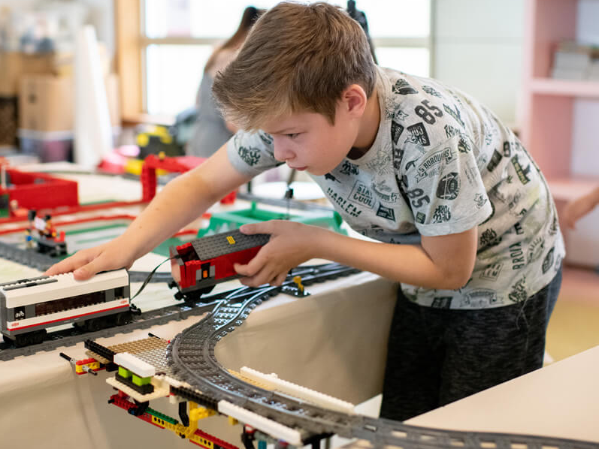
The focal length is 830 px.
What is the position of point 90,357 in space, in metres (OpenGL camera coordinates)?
(-0.28, -0.18, -1.11)

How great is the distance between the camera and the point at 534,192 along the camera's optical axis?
1.41m

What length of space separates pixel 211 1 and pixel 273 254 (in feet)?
14.1

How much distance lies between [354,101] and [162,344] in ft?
1.39

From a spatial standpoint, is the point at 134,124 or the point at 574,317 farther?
the point at 134,124

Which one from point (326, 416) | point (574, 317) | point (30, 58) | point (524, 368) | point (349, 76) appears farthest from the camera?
point (30, 58)

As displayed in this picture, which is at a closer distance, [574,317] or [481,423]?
[481,423]

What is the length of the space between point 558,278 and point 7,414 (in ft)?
3.20

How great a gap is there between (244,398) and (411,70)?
3786 mm

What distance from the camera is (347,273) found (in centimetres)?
161

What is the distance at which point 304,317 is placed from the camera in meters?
1.43

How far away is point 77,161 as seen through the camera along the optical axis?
5128mm

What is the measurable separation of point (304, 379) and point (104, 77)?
4.30 meters

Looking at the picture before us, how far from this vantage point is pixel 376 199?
1261mm

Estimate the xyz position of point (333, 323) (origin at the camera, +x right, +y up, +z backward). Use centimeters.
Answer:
(6, -18, -148)

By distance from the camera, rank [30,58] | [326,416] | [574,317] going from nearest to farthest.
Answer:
1. [326,416]
2. [574,317]
3. [30,58]

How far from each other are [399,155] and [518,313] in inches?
15.8

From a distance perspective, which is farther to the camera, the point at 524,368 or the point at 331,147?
the point at 524,368

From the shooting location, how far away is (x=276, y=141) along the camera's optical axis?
112 centimetres

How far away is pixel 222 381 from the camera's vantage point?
3.31ft

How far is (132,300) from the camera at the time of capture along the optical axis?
1.38 m

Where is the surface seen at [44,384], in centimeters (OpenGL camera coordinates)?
(-34, -21, -109)

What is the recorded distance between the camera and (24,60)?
5.27 meters
